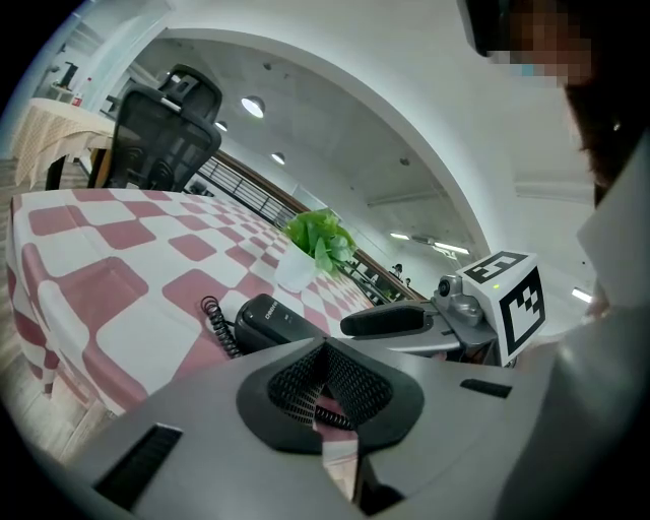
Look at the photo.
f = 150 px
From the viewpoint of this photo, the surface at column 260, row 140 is 395.7 centimeters away.
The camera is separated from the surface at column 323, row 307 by 38.9 centimeters.
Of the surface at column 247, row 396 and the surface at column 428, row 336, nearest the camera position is the surface at column 247, row 396.
